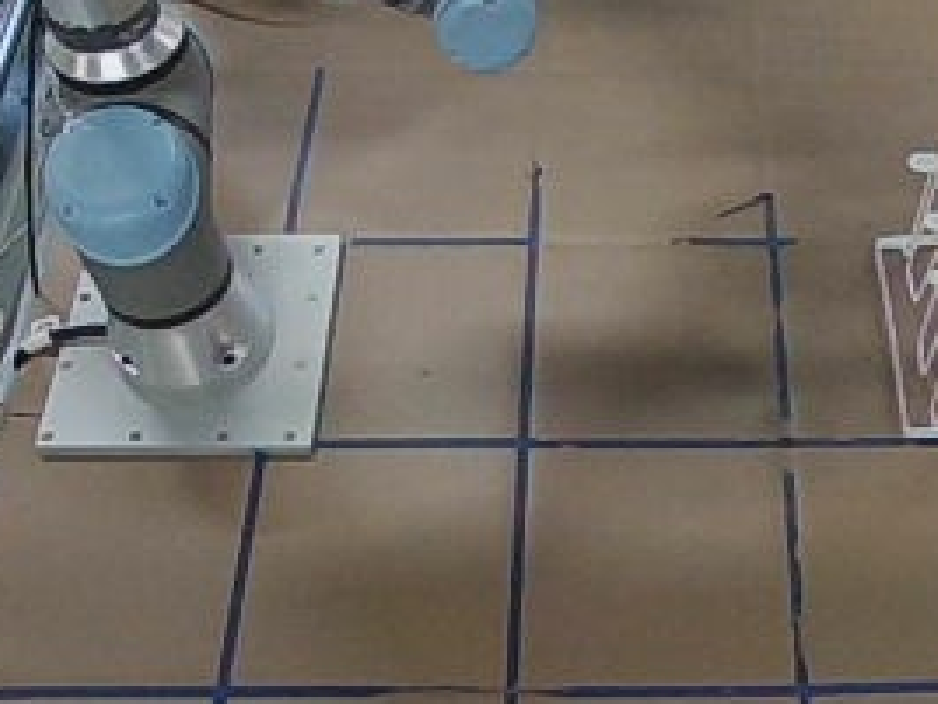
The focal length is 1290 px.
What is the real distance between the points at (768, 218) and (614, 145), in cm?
18.7
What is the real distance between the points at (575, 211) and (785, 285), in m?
0.23
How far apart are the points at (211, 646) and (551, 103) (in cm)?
68.6
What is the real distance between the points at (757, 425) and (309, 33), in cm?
71.1
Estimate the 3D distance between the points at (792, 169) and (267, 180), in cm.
54.6
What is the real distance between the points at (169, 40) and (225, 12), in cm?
41.5
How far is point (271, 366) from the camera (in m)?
1.21
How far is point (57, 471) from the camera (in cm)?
116.6
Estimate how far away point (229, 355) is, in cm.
118.2
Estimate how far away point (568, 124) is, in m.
1.38
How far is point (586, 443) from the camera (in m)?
1.18
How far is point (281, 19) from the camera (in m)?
1.46
